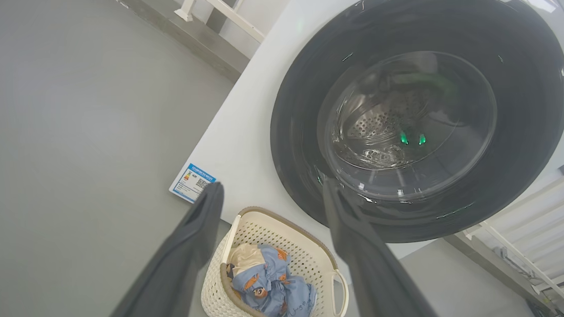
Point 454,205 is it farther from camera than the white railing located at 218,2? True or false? false
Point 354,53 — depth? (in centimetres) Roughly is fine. About 39 centimetres from the camera.
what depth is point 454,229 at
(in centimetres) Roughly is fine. Roughly 52 centimetres.
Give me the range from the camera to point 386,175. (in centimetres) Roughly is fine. Depth: 57 centimetres.
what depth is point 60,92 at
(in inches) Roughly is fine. 24 inches.
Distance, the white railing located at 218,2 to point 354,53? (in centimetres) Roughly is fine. Estimated: 93 centimetres.
